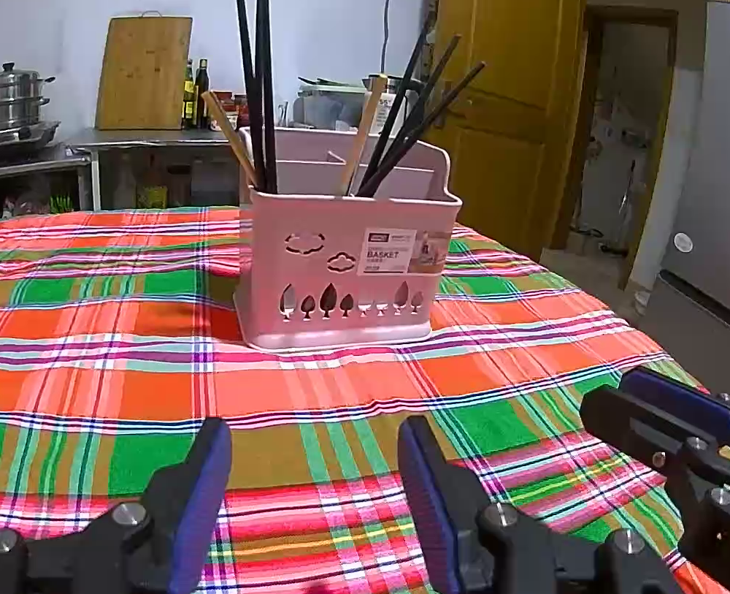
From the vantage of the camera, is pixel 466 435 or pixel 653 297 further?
pixel 653 297

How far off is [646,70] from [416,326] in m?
3.822

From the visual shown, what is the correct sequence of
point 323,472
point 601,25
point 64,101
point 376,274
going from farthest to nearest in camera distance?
1. point 601,25
2. point 64,101
3. point 376,274
4. point 323,472

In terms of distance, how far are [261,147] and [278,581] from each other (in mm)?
226

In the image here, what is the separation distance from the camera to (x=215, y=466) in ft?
0.321

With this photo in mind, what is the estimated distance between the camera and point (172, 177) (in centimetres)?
146.4

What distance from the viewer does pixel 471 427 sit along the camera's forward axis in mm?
259

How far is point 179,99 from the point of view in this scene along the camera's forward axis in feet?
4.588

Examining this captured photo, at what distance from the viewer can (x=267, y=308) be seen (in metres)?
0.293

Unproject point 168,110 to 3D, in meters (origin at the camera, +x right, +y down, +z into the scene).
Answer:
(-0.682, -0.676, 1.397)

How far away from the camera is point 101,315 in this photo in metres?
0.292

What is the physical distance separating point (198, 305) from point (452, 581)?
30.2cm

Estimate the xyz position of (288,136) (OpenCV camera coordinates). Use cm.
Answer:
(-5.7, -12.5, 32.9)

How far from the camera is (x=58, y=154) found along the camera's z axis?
1.013 m

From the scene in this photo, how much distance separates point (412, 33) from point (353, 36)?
0.936ft

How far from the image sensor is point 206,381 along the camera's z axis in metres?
0.257

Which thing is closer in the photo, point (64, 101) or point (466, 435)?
point (466, 435)

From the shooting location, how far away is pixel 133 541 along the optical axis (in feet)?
0.208

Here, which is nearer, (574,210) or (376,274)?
(376,274)

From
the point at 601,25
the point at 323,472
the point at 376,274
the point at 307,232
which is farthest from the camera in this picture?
the point at 601,25

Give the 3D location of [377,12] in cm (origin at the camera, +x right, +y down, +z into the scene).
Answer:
(8.5, -120.2, 162.7)

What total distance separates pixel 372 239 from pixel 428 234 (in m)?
0.042

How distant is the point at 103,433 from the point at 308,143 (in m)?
0.256
